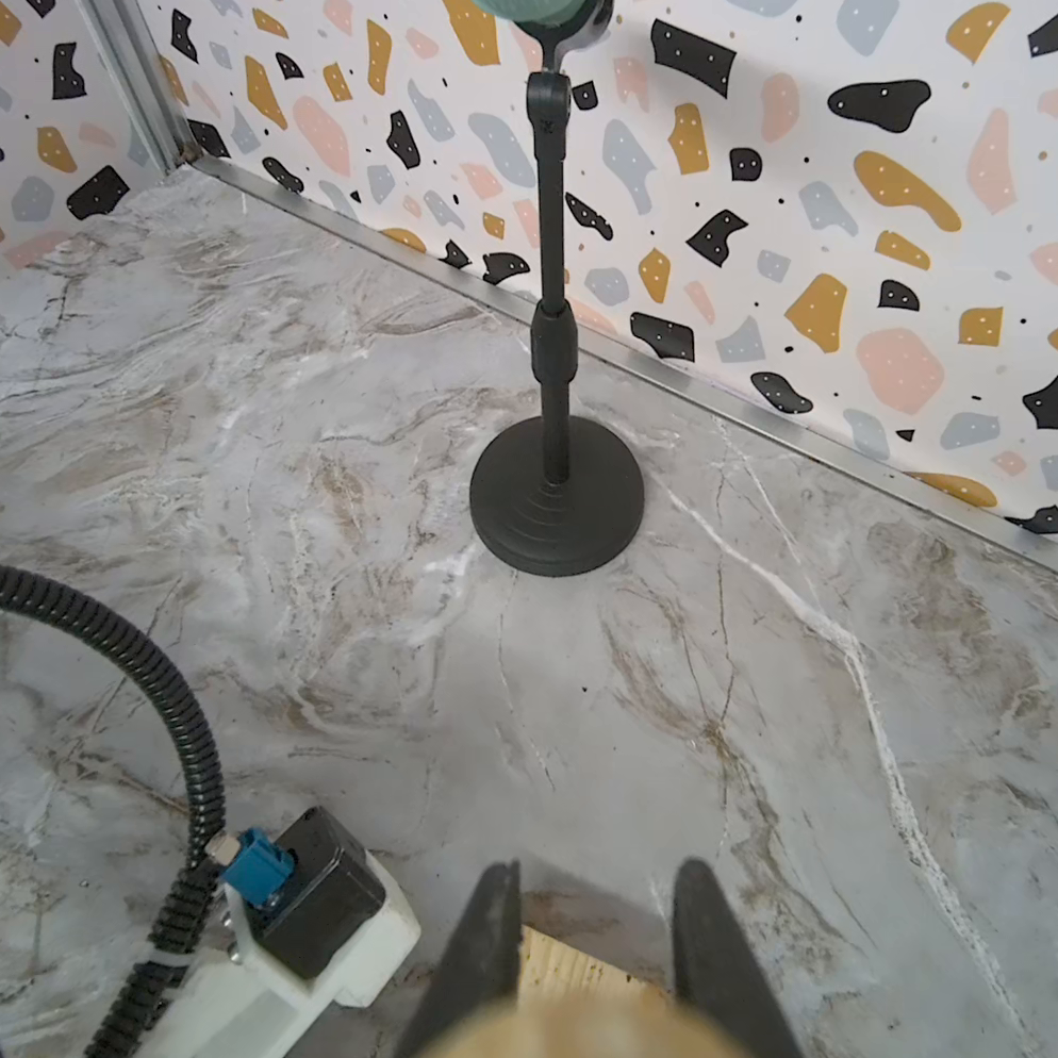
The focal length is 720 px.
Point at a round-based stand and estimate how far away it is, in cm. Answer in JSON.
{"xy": [545, 527], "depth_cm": 44.6}
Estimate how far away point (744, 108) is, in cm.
41.9
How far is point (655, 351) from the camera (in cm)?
58.1
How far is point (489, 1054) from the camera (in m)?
0.068
